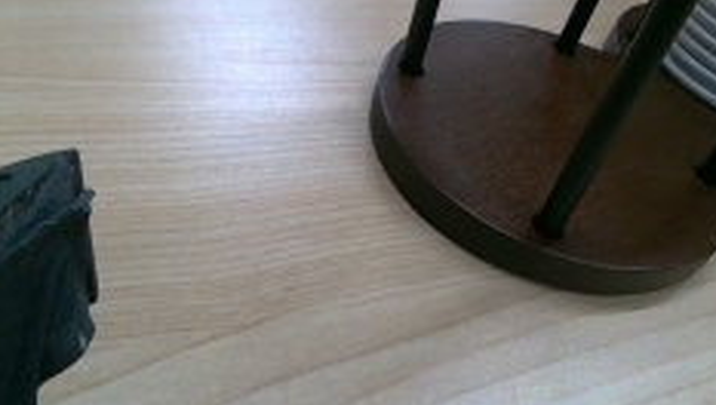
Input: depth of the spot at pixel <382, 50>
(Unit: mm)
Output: approximately 221 millimeters
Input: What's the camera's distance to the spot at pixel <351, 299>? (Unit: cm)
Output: approximately 14.9 centimeters
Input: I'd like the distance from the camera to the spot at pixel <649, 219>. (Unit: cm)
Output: approximately 17.4 centimeters
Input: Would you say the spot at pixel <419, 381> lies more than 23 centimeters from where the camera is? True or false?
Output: false
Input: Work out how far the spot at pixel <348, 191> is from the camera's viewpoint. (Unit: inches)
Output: approximately 6.8 inches
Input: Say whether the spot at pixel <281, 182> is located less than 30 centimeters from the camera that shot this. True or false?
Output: true
